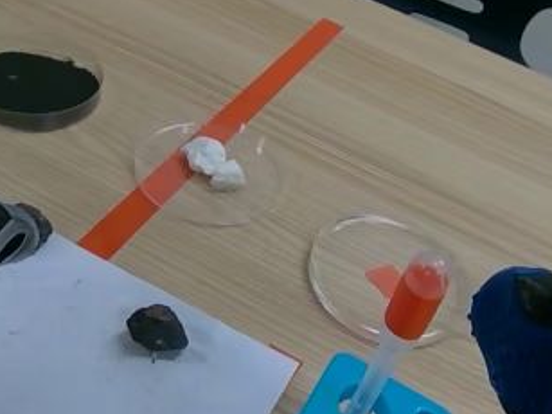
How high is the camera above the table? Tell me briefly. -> The lens's height over the table is 11.4 inches.
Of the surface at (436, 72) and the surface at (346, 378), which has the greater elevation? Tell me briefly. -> The one that's higher is the surface at (346, 378).
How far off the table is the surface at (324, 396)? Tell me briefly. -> The surface at (324, 396) is 2.9 inches above the table.
